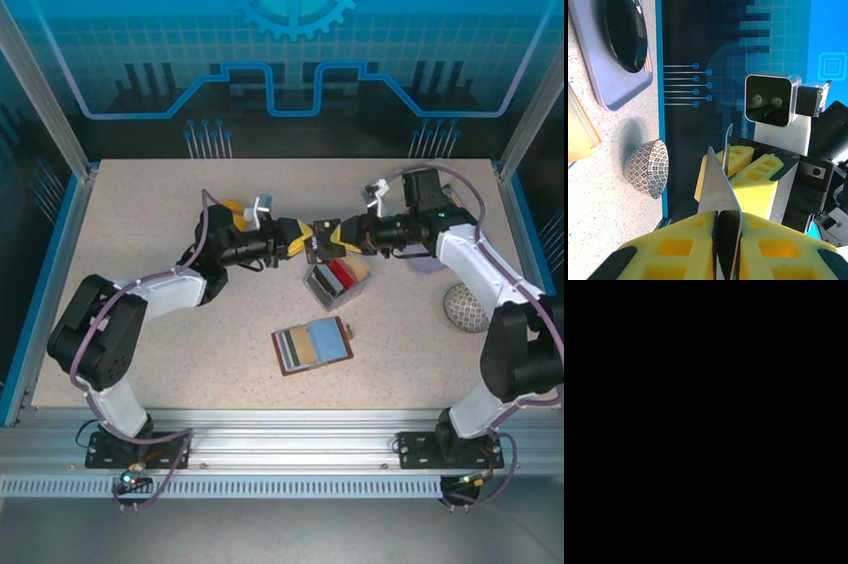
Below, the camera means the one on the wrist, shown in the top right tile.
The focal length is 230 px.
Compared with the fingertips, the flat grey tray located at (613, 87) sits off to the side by 7.7 inches left.
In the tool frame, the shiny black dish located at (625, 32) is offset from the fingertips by 7.3 inches left, 2.4 inches up and 14.8 inches forward.
